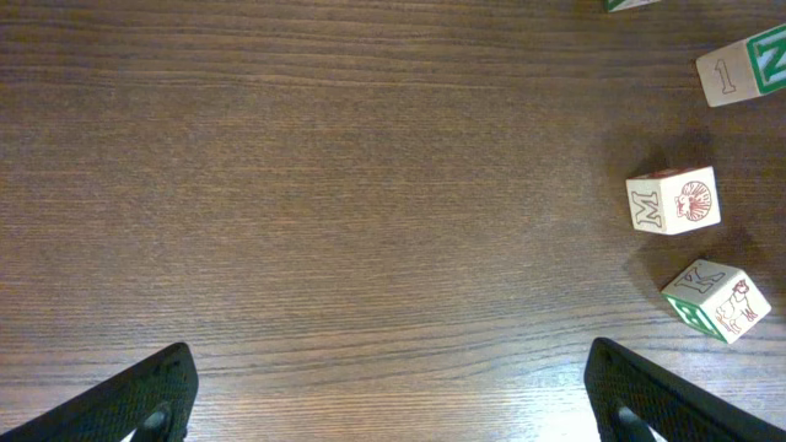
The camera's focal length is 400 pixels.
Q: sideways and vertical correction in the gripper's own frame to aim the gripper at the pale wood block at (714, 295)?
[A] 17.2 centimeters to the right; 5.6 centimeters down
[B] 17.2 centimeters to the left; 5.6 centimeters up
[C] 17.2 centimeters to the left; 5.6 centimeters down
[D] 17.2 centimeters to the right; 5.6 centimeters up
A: [A]
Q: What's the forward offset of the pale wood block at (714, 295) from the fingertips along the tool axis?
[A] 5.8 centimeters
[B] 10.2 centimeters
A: [B]
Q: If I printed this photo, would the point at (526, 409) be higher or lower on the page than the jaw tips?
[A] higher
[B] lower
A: [B]
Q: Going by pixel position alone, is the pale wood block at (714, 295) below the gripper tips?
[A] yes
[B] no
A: [B]
